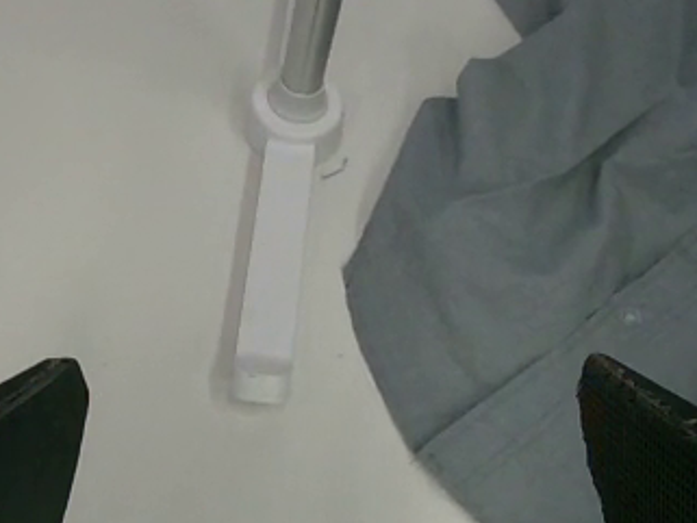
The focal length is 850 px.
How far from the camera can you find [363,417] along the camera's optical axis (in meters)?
0.432

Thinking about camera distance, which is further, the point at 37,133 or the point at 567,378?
the point at 37,133

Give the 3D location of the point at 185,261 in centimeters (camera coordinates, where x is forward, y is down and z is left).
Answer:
(46.2, 0.0, 8.9)

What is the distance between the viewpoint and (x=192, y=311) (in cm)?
44.8

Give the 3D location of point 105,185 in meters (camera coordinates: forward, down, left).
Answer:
(0.480, -0.043, 0.139)

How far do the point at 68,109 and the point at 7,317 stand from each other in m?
0.141

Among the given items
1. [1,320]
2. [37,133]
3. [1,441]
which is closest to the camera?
[1,441]

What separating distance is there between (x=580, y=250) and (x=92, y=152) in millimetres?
282

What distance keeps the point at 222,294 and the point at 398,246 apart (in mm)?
99

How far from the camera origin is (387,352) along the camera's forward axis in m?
0.450

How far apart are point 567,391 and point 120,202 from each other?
0.264 metres

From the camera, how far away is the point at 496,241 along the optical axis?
45.6cm

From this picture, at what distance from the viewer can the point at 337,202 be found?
1.632ft

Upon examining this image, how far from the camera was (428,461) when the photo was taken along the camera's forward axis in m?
0.420

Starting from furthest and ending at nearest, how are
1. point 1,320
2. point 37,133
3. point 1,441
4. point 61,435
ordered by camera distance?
point 37,133, point 1,320, point 61,435, point 1,441

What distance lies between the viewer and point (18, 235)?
1.495 feet

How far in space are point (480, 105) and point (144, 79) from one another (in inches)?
8.15

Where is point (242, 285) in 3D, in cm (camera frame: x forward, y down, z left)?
(45.9, 1.3, 5.8)

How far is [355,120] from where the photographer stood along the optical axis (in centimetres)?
53.1

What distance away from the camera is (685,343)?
0.476 meters

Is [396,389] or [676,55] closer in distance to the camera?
[396,389]

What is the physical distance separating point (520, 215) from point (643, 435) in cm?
35.5

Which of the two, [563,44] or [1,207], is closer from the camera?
[1,207]
